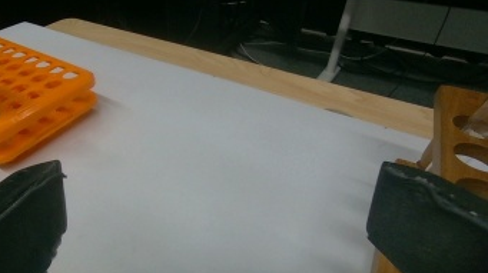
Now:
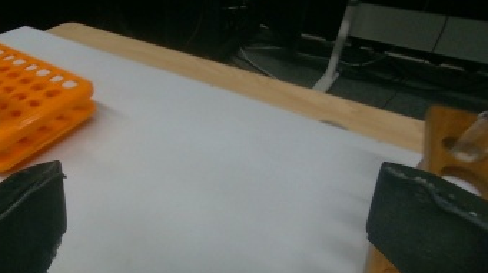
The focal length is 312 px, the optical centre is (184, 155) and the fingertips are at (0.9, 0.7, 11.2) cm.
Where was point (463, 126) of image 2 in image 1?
[475, 104]
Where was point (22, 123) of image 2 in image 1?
[22, 114]
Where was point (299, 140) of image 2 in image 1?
[305, 128]
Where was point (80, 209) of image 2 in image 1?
[82, 203]
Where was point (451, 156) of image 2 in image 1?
[463, 134]
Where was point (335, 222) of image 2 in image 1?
[341, 211]
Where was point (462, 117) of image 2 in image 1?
[474, 96]
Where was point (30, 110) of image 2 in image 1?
[31, 102]
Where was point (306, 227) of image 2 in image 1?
[313, 217]
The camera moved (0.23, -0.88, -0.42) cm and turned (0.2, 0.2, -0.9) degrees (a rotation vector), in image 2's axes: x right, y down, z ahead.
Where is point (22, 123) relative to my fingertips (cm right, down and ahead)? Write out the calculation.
Same point in image 1: (22, 114)
Lens distortion: small
Without the rotation = (22, 114) rotated by (-0.2, -0.2, 0.9) degrees = (21, 112)
Shift in y = 112 - 123 = -11 px
Pixels from centre = 112 - 155 = -43 px
Depth = (focal length * move down - pixels from centre * move ahead) / shift = (312 * (-0.88) - (-43) * (-0.42)) / (-11) = (-274.56 - 18.06) / (-11) = -292.62 / (-11) = 26.6 cm
Right of the camera = (x - centre x) * depth / focal length = (22 - 184) * 26.6 / 312 = -13.8 cm
Down from the camera = (y - centre y) * depth / focal length = (123 - 155) * 26.6 / 312 = -2.7 cm
From the fingertips = (right, down, depth) - fingertips = (-13.8, -2.7, 26.6) - (0.9, 0.7, 11.2) = (-14.7, -3.4, 15.4) cm
Between the fingers? no
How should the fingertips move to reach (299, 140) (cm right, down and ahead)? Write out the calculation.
Same point in image 1: (305, 128)
Lens distortion: small
Without the rotation = (305, 128) rotated by (-0.2, -0.2, 0.9) degrees = (304, 131)
Shift in y = 131 - 140 = -9 px, too small to triangulate
Depth: about 32.1 cm
Right of the camera: about 12.0 cm
Down from the camera: about -1.5 cm
From the fingertips = (right, down, depth) - fingertips = (12.0, -1.5, 32.1) - (0.9, 0.7, 11.2) = (11.1, -2.2, 20.9) cm
Between the fingers? no
